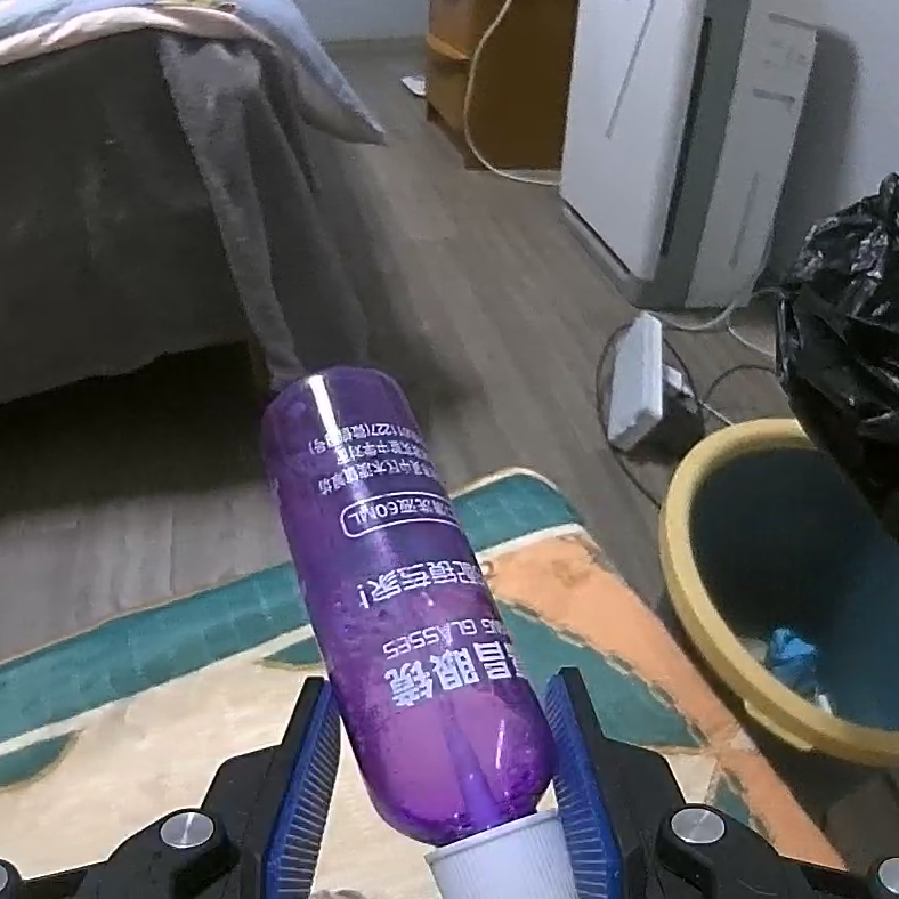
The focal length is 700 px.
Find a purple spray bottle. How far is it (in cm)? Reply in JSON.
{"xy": [436, 704], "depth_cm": 10.3}
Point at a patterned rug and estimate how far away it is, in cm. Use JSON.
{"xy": [37, 760], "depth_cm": 29.9}
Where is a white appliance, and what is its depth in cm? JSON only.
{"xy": [696, 29], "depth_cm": 71.8}
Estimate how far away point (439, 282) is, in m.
1.08
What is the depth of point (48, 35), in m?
0.45
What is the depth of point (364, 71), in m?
2.24
